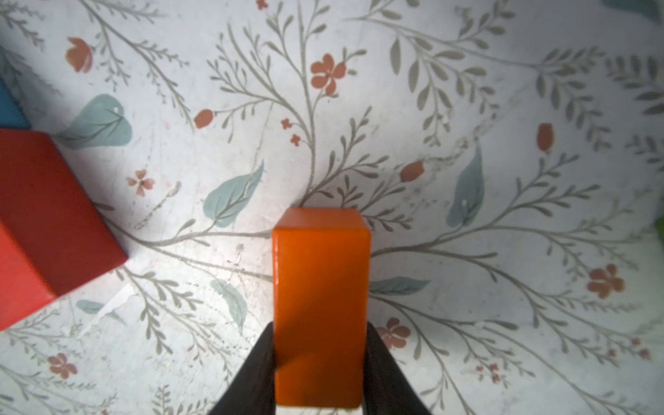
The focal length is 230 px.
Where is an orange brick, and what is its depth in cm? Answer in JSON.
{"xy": [320, 273], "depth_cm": 7.1}
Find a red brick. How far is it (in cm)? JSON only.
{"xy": [46, 229], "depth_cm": 8.3}
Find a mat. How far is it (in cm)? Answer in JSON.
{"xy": [466, 108], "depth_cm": 8.8}
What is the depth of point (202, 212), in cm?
10.0
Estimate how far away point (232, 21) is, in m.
0.087
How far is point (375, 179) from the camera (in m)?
0.095
